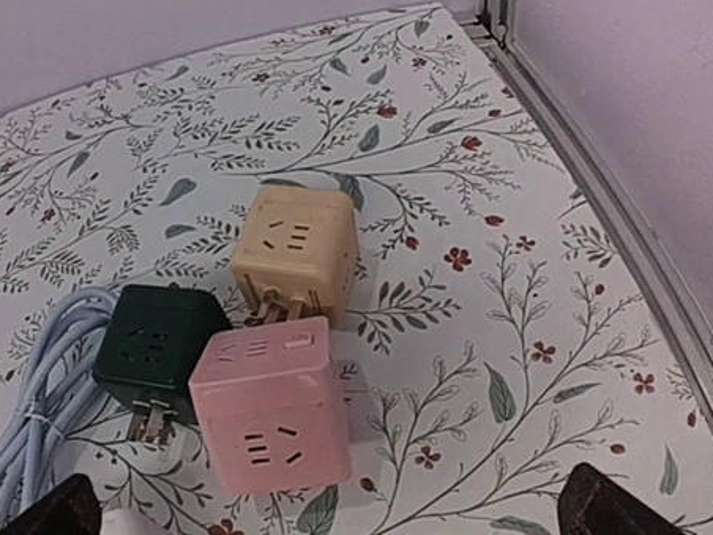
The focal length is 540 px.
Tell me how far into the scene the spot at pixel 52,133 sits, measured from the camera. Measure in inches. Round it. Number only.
18
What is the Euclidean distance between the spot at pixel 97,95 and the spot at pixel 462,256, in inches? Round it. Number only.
15
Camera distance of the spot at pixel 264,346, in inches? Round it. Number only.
9
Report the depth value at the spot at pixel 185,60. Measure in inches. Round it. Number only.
19
